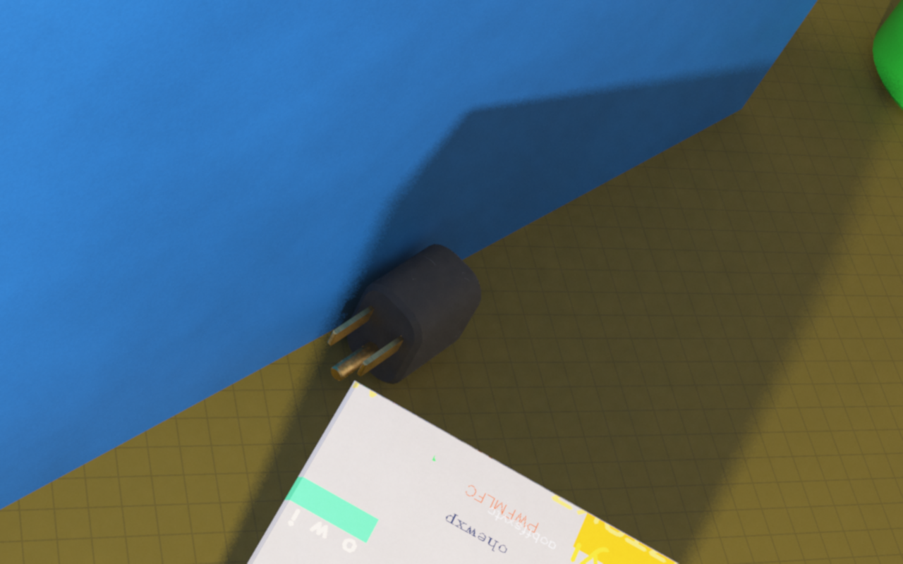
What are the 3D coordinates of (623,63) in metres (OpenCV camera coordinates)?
(0.052, -0.066, 0.512)

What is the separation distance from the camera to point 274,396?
0.50m

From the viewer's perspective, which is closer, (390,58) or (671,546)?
(390,58)

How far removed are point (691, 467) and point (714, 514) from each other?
1.7 cm

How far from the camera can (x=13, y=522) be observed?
1.480 ft

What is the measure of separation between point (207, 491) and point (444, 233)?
109 millimetres

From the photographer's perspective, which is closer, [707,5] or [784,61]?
[707,5]

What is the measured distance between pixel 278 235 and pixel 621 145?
177 millimetres

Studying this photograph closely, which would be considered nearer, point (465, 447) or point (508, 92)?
point (465, 447)

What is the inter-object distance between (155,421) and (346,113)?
0.406 feet

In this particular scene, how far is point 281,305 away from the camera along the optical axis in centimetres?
47.5

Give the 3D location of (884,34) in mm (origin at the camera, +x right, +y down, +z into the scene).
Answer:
(172, -99, 679)

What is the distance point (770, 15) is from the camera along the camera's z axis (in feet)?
1.89

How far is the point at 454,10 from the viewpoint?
40.1 cm

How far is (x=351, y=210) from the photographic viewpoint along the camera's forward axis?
45.5 cm

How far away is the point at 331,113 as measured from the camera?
399mm

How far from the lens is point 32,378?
0.40m
